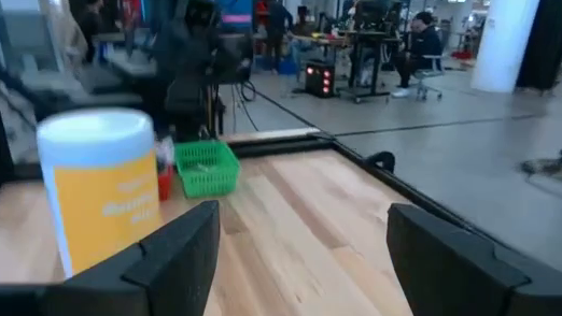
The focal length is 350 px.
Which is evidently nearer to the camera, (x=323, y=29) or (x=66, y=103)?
(x=66, y=103)

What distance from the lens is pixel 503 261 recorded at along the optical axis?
0.225 feet

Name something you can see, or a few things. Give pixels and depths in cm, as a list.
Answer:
- yellow label [102,191]: 32.8 cm

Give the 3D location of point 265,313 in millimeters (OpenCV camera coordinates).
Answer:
(-18, 181, 408)

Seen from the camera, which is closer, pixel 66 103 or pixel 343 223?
pixel 343 223

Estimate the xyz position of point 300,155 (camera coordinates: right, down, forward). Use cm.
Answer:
(4.9, -0.7, 87.2)

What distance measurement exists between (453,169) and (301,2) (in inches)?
132.75

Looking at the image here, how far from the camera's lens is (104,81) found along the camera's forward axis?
1.166 metres

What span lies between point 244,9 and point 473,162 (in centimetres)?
296.5

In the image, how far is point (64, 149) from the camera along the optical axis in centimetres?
30.5

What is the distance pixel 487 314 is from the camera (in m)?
0.065

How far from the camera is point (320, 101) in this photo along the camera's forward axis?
5.138 metres

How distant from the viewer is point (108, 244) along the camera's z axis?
1.150 ft

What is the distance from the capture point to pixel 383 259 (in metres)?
0.510

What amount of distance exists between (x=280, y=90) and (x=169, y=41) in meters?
4.904

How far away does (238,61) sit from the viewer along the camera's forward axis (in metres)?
0.453

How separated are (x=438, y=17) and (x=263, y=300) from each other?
5936 millimetres

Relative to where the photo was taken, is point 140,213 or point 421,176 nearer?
point 140,213
